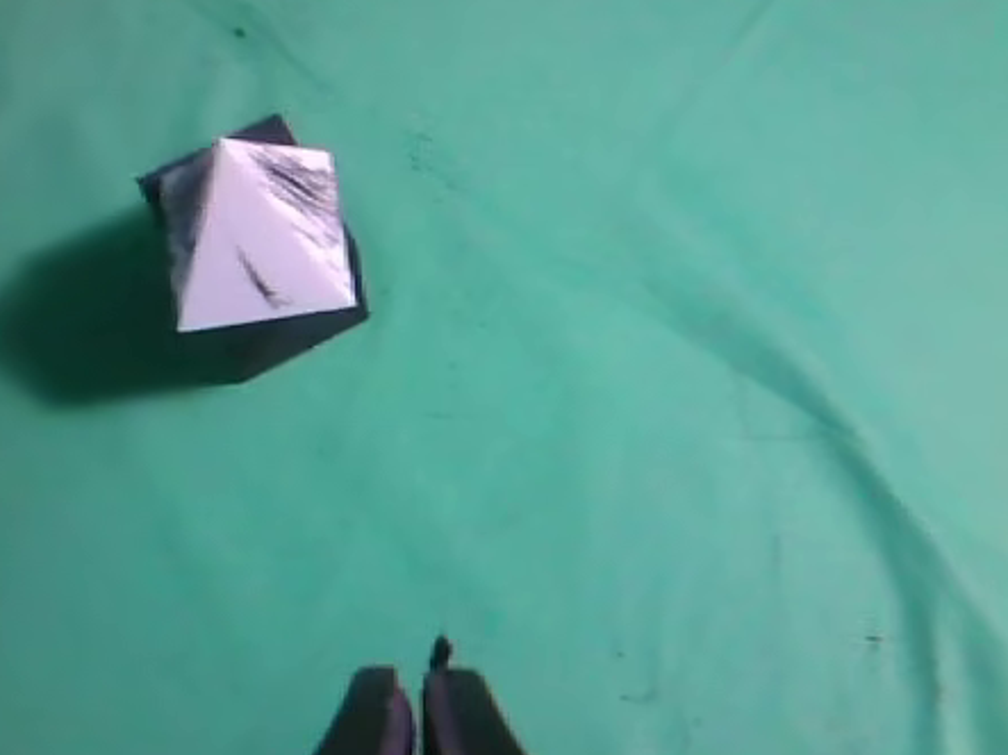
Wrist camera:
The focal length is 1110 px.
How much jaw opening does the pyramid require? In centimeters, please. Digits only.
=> 6.0
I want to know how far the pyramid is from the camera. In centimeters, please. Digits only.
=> 36.4
